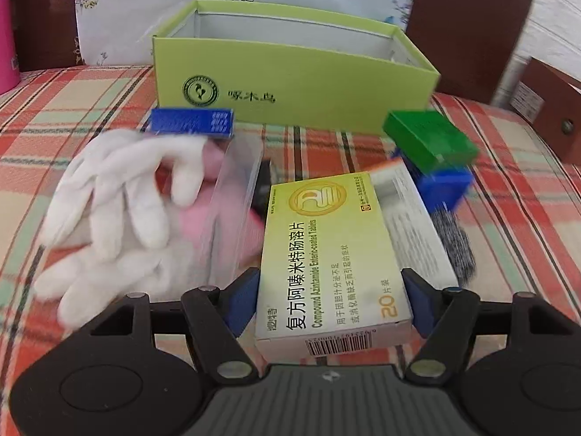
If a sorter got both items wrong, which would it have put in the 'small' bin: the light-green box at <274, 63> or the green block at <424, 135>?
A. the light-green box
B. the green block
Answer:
A.
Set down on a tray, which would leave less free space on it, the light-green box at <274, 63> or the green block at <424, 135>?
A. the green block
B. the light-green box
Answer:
B.
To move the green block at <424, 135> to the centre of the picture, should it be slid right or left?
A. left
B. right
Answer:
A.
